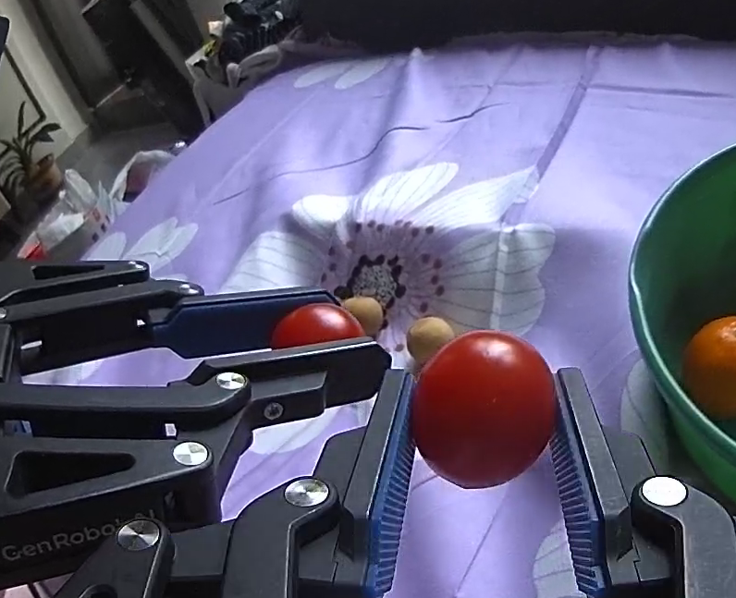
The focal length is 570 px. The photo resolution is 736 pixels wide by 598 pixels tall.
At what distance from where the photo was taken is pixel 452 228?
13.39 inches

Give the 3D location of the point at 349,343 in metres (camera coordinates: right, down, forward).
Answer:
(-0.005, 0.012, 0.150)

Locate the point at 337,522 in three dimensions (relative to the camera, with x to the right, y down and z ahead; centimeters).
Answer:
(-0.6, 3.4, 8.1)

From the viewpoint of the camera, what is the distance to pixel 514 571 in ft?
0.649

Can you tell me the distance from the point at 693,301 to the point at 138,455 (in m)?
0.249

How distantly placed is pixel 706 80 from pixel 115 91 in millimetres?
2526

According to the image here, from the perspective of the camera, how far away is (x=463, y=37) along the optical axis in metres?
0.626

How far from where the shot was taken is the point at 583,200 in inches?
12.74

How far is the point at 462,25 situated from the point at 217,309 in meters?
0.586

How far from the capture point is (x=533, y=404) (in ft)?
0.344

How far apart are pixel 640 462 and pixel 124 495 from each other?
0.292 ft

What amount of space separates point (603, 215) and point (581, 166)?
8.8 centimetres

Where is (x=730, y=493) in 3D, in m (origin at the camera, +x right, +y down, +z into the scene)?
(0.127, 0.075, 0.169)

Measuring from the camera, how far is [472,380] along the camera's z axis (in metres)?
0.106

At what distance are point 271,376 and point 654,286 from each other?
16.6cm

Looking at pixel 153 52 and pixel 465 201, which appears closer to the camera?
pixel 465 201

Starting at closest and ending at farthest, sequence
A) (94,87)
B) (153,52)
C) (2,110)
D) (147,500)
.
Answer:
(147,500), (153,52), (2,110), (94,87)

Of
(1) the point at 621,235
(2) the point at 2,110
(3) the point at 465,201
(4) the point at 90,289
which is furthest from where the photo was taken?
(2) the point at 2,110

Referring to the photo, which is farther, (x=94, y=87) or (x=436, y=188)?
(x=94, y=87)

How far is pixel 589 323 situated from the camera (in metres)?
0.258

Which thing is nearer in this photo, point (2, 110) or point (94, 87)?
point (2, 110)

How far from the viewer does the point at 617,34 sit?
1.660 feet

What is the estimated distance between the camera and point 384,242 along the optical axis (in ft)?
1.196
